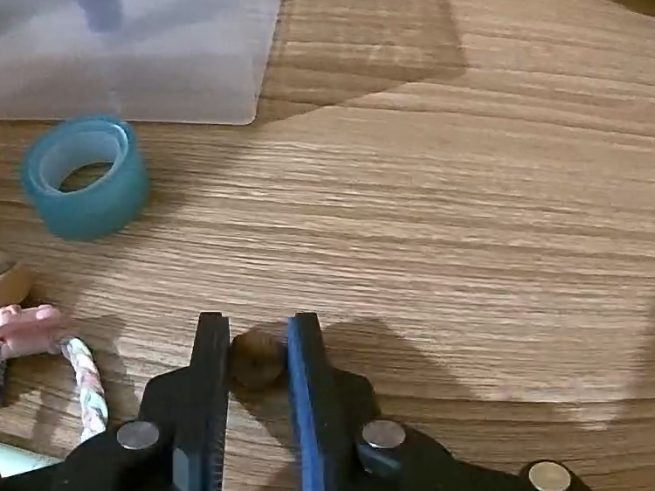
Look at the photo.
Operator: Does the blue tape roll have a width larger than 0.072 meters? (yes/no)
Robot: no
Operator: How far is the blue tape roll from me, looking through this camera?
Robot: 0.153 meters
